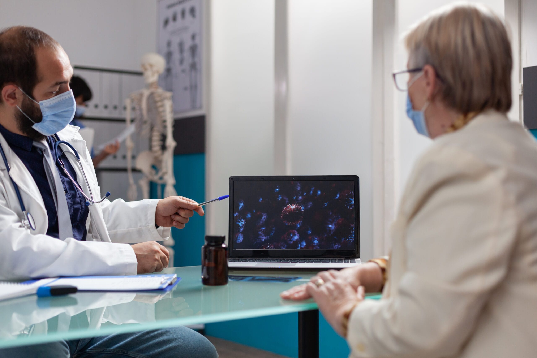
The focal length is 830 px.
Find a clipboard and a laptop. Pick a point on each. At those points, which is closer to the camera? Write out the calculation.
Clipboard: pixel (119, 282), depth ≈ 218.1 cm
Laptop: pixel (294, 221), depth ≈ 253.4 cm
Depths: 218.1 < 253.4
Closer to the camera: clipboard
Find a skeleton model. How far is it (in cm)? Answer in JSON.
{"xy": [157, 130], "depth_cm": 477.4}
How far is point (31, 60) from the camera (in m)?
2.572
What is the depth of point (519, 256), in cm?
169.8
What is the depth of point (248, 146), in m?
4.444
